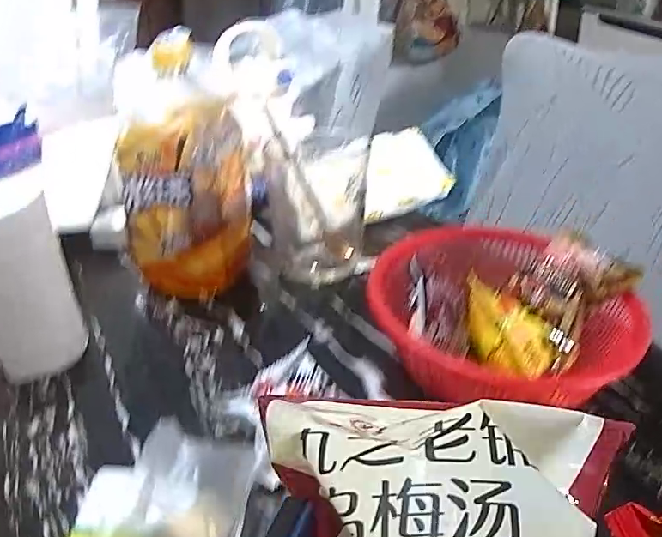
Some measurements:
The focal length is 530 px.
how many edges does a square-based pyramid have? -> 8 edges
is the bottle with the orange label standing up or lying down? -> standing upright
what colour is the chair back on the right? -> It's a pale grey-white with dark streaks.
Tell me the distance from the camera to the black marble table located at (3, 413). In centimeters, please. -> 31.8 cm.
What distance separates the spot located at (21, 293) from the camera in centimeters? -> 32.3 cm.
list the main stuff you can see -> basket of wrapped snacks, labelled bottle, clear pitcher, large pouch, white cylinder, plastic bags, table, chair
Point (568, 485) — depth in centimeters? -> 9.3 cm.
